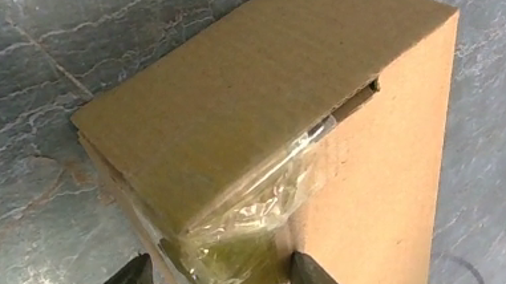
[request] How far must the fingertips go to be at the box @ column 284, row 132?
[reply] 51 mm
